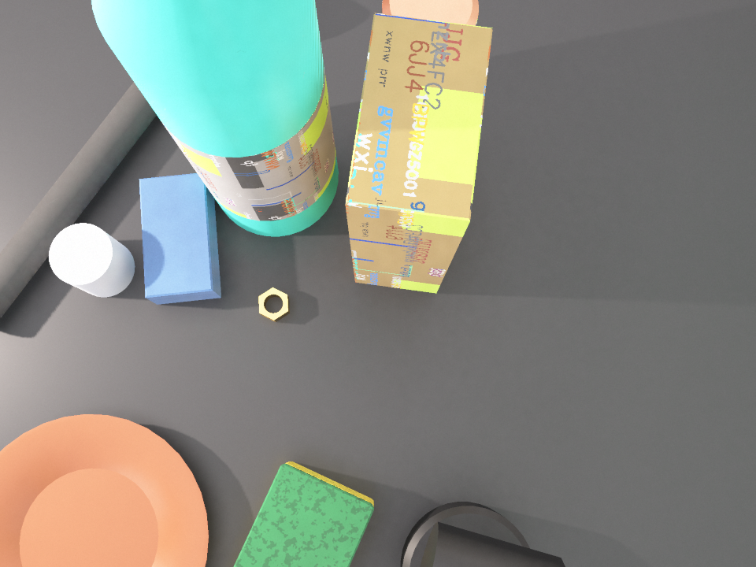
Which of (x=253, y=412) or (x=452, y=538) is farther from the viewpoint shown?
(x=253, y=412)

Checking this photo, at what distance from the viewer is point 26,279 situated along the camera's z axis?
499 millimetres

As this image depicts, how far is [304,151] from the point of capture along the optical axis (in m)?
0.398

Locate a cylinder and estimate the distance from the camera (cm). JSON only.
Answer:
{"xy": [91, 260], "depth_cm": 47.0}

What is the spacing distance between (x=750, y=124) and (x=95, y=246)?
0.457 m

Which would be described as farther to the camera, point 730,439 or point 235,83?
point 730,439

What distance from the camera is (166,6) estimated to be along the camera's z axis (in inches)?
10.44

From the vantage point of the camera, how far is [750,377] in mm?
503

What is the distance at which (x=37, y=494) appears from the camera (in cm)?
48.2

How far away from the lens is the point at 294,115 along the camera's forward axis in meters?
0.351

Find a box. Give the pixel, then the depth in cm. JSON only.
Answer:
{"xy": [416, 150], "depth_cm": 33.8}

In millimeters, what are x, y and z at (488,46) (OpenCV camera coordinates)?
(51, -109, 348)

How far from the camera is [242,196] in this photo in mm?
431

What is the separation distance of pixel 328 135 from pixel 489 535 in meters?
0.254

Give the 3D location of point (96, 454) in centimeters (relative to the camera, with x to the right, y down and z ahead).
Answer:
(-18.1, 11.0, 48.3)

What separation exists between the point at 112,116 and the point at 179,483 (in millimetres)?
249

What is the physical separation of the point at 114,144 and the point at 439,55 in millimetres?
262

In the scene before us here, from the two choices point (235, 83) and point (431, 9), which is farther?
point (431, 9)

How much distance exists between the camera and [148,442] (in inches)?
18.84
